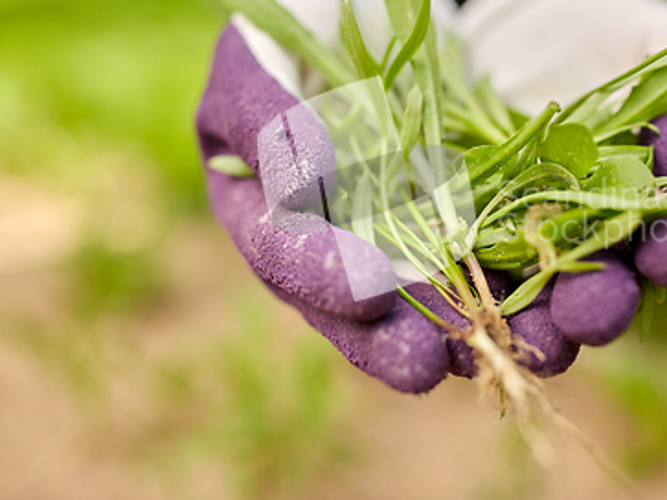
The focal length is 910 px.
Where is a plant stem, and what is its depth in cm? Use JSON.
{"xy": [513, 146], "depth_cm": 25.9}
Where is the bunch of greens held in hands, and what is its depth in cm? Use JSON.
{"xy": [500, 155], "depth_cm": 26.1}
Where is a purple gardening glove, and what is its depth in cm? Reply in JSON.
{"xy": [296, 133], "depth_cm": 26.7}
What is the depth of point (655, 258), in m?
0.238
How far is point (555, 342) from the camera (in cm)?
24.8
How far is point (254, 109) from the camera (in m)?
0.285
